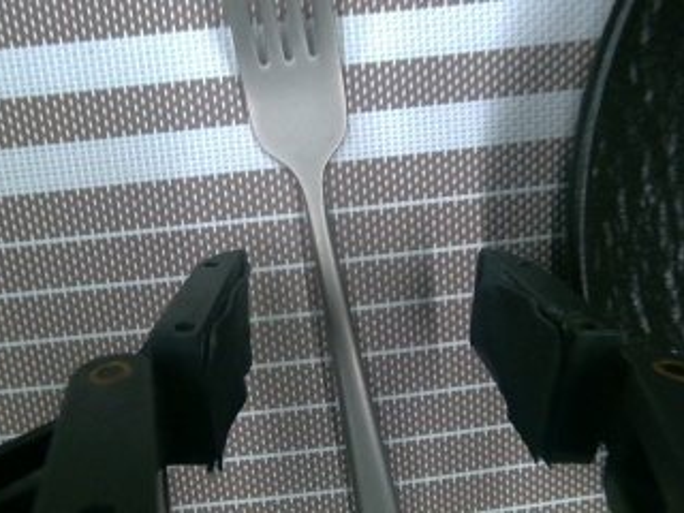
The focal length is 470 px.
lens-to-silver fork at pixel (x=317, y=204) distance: 0.117 meters
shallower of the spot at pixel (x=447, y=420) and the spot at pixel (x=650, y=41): the spot at pixel (x=650, y=41)
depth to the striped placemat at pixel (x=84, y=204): 0.113 meters
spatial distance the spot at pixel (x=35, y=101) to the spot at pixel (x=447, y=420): 0.136 meters
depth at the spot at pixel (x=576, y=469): 0.141 meters
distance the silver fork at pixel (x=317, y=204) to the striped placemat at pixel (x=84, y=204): 0.059 meters
